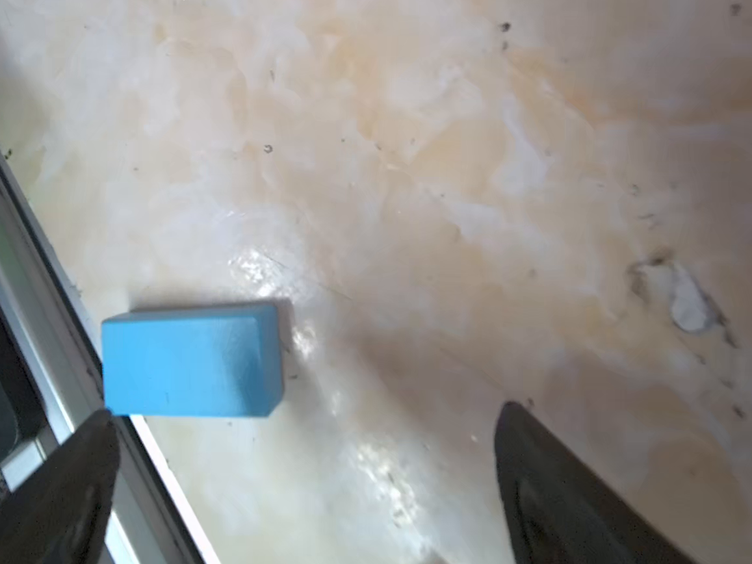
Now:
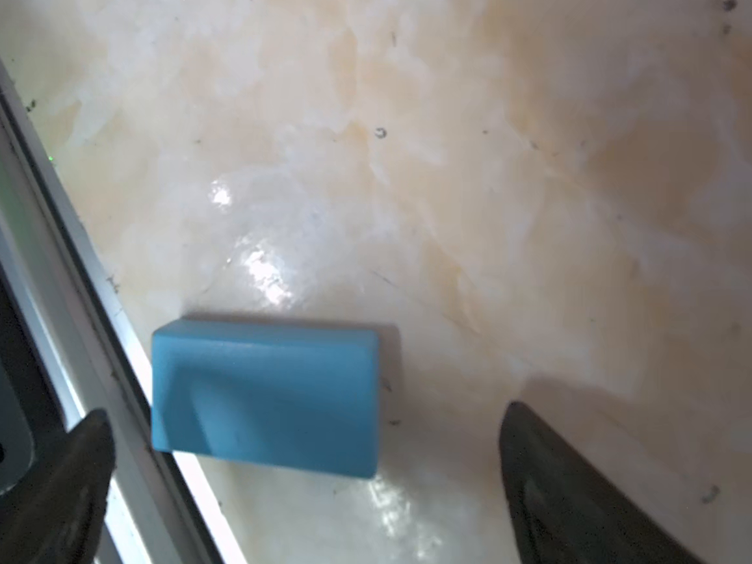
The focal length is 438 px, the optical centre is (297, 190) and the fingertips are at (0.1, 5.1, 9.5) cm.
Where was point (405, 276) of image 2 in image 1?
[293, 259]
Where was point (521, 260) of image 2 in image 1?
[376, 236]
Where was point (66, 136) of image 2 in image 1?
[36, 175]
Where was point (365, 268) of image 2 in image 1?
[263, 255]
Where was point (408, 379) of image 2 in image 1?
[300, 340]
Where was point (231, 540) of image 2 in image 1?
[180, 493]
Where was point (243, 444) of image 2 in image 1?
[174, 402]
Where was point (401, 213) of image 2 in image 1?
[287, 210]
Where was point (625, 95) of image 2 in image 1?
[439, 102]
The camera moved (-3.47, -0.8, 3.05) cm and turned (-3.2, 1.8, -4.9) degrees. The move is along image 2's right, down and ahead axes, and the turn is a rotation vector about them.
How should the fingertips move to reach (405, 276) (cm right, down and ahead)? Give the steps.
Same point in image 1: (293, 259)
Lens distortion: small
With the camera's turn undone = (293, 259) rotated by (3.2, -1.8, 4.9) degrees = (275, 233)
Parallax in x = 275 − 405 = -130 px
Pixels from centre = 275 − 297 = -22 px
Depth = (focal length × move right − pixels from centre × move ahead) / parallax = (438 × (-3.47) − (-22) × 3.05) / (-130) = (-1519.86 − (-67.1)) / (-130) = -1452.76 / (-130) = 11.2 cm
Right of the camera ≈ 2.7 cm
Down from the camera ≈ 2.0 cm
Offset = (right, down, depth) − fingertips = (2.7, 2.0, 11.2) − (0.1, 5.1, 9.5) = (2.6, -3.1, 1.7) cm
If I closed now, would that point be between the fingertips? no
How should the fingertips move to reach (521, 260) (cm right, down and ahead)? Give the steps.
Same point in image 1: (376, 236)
Lens distortion: small
With the camera's turn undone = (376, 236) rotated by (3.2, -1.8, 4.9) degrees = (358, 217)
Parallax in x = 358 − 521 = -163 px
Pixels from centre = 358 − 297 = 61 px
Depth = (focal length × move right − pixels from centre × move ahead) / parallax = (438 × (-3.47) − 61 × 3.05) / (-163) = (-1519.86 − 186.05) / (-163) = -1705.91 / (-163) = 10.5 cm
Right of the camera = (x − centre x) × depth / focal length = (521 − 297) × 10.5 / 438 = 5.4 cm
Down from the camera = (y − centre y) × depth / focal length = (260 − 190) × 10.5 / 438 = 1.7 cm
Offset = (right, down, depth) − fingertips = (5.4, 1.7, 10.5) − (0.1, 5.1, 9.5) = (5.3, -3.4, 1.0) cm
If I closed now, would that point be between the fingertips? no
